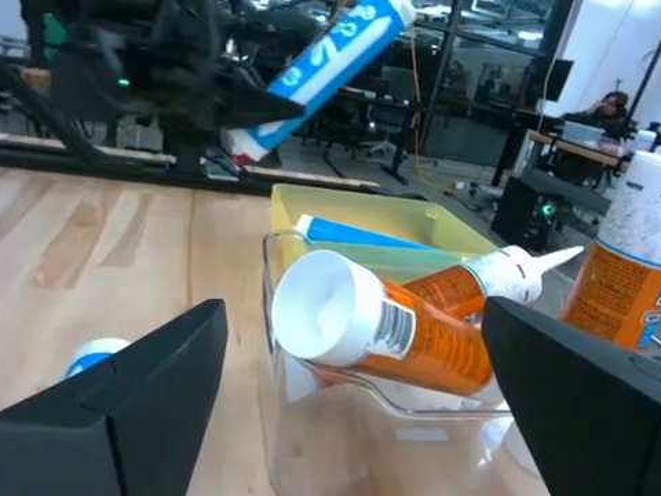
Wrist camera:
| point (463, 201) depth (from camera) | 4.2 m |
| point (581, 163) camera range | 3.4 m |
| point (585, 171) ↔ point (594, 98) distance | 0.8 m |
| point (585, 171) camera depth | 3.4 m |
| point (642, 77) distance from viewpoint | 3.6 m |
